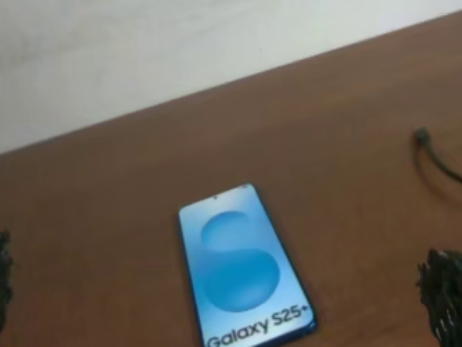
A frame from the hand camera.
- left/right distance from the fingertips to the phone
Measure in centimetres. Round it. Return JSON. Positive means right.
- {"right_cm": 2}
- Need depth of the phone from the camera. Measure in centimetres. Round it. Return JSON.
- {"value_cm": 31}
- by how far is the phone above or below the gripper axis in the wrist cam image
Measure in centimetres. Round it. Return JSON. Positive means up.
- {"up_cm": -18}
